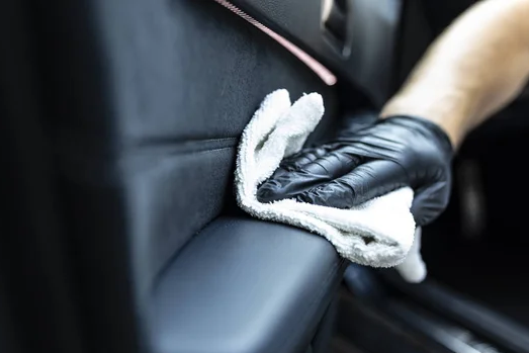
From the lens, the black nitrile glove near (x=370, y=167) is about 87 cm away.
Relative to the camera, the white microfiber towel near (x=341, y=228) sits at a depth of 82 cm.
